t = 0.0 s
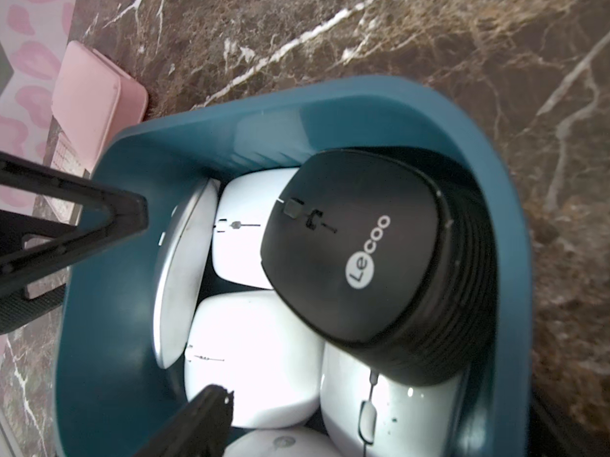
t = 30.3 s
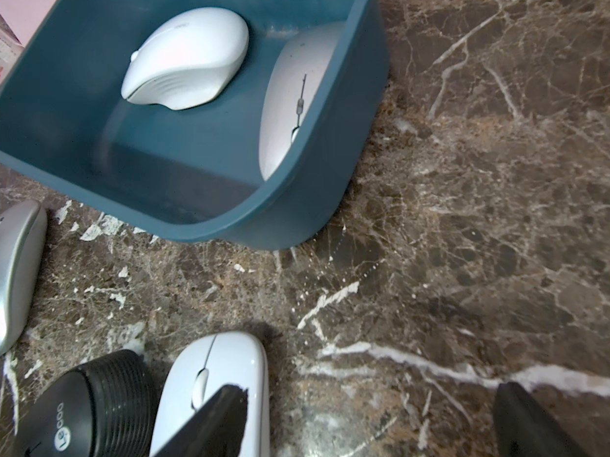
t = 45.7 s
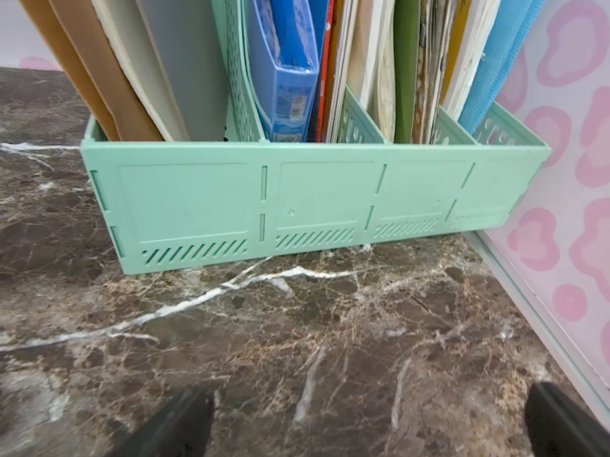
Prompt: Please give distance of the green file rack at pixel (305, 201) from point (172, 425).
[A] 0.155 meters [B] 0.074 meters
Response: A

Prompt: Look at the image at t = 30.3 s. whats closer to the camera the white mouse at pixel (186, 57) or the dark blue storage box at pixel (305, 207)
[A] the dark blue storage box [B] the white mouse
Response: A

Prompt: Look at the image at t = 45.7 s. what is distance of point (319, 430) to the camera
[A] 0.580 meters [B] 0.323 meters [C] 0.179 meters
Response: C

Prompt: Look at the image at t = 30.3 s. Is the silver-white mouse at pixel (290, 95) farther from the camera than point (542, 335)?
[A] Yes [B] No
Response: A

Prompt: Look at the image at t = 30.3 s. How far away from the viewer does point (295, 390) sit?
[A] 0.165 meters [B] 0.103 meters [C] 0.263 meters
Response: A

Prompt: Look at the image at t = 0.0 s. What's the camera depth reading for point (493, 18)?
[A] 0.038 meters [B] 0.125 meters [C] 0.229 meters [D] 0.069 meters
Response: B

